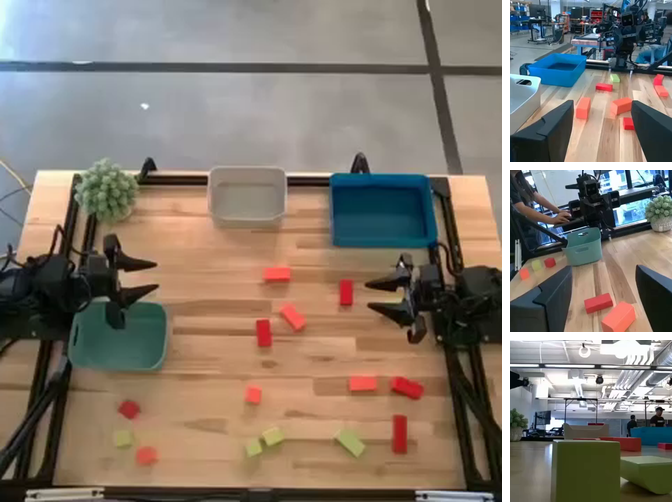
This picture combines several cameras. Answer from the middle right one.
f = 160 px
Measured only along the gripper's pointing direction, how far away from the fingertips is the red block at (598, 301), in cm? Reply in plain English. For the fingertips to be even with the red block at (598, 301), the arm must advance 18 centimeters.
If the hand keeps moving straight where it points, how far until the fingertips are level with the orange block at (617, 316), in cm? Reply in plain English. Along the gripper's pointing direction, the orange block at (617, 316) lies ahead of the fingertips by 12 centimeters.
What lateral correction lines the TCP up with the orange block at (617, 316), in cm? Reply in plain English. The side-to-side move that centers the gripper on the orange block at (617, 316) is 4 centimeters right.
